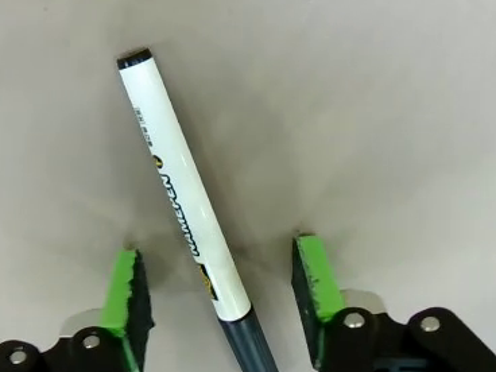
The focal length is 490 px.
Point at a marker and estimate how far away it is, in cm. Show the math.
Location: (138, 70)
Edges: (185, 237), (218, 224)
Span in the image = sqrt((218 - 185)**2 + (237 - 224)**2) = 35 px
Physical span ~ 1.0 cm
Depth = focal length * physical span / span in the image = 490 * 1.0 / 35 = 14.0 cm
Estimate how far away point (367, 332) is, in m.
0.093
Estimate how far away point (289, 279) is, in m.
0.158
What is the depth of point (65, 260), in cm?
15.9
